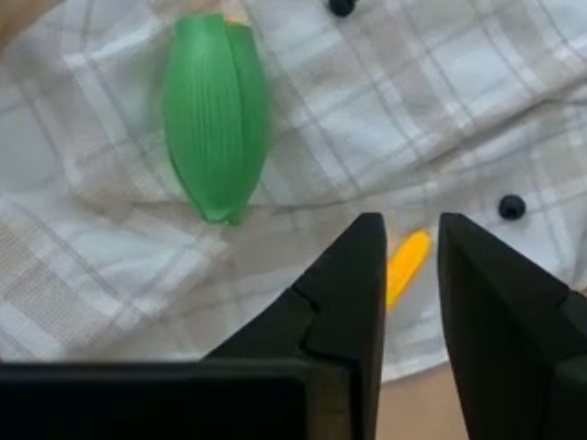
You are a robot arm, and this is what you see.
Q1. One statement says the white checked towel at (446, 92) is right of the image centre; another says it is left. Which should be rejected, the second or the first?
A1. The second.

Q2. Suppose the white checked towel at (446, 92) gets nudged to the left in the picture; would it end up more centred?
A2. Yes.

